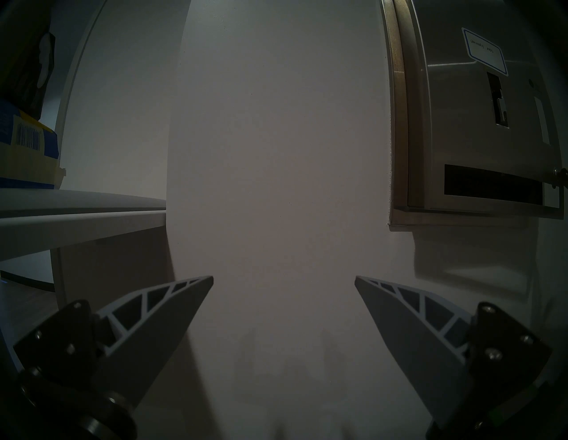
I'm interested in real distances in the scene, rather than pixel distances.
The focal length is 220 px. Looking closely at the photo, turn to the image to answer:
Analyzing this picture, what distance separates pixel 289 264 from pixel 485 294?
1.166 ft

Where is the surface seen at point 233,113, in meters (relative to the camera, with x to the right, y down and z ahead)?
(-0.059, -0.129, 0.249)

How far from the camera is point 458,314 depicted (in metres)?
0.063

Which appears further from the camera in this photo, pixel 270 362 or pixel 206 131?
pixel 270 362

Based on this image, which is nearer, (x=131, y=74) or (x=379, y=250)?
(x=379, y=250)

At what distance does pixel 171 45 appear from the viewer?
458 millimetres

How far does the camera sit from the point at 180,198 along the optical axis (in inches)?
9.72

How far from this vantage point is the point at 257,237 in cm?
26.1

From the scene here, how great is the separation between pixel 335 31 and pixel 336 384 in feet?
1.642

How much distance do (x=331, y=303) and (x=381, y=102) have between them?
0.905 feet

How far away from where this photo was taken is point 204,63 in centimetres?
24.1

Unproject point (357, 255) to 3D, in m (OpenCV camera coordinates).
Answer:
(0.096, 0.045, 0.278)

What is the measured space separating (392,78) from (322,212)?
0.691ft

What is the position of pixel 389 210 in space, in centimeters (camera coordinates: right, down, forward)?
(14.1, -1.3, 27.8)

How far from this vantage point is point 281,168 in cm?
26.0

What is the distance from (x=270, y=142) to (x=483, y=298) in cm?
43.4

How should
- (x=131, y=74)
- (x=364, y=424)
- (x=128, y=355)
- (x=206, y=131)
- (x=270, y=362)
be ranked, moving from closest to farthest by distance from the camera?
(x=128, y=355) < (x=206, y=131) < (x=270, y=362) < (x=364, y=424) < (x=131, y=74)

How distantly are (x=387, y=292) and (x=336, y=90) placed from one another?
0.873ft

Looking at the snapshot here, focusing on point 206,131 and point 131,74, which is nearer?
point 206,131

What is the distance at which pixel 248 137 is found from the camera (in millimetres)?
253

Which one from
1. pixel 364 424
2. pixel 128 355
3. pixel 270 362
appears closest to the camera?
pixel 128 355

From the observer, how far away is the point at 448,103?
0.225m

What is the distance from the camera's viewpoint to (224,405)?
0.267 meters
